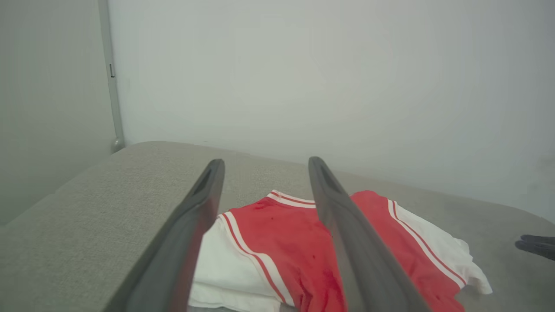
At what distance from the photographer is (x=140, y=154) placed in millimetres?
421

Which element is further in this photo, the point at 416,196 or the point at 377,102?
the point at 377,102

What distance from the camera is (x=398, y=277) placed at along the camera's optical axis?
0.054 m

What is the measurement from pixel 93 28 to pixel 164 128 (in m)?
0.299

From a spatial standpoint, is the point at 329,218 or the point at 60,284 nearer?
the point at 329,218

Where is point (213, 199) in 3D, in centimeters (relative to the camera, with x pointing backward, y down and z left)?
(-8.5, 2.0, 2.5)

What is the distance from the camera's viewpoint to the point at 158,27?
54.2 cm

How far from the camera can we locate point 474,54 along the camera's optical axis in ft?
1.738

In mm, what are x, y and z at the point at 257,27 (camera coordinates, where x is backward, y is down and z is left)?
(-534, -310, 48)

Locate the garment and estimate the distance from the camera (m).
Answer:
(282, 234), 0.270 m

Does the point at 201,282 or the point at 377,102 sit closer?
the point at 201,282

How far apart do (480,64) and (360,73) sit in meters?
0.321

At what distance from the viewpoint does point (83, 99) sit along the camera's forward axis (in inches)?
20.08

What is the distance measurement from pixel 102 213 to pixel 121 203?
25mm

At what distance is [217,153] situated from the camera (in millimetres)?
473

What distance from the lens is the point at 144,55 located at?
57.4cm

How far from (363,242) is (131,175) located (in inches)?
15.50

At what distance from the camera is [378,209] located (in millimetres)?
354
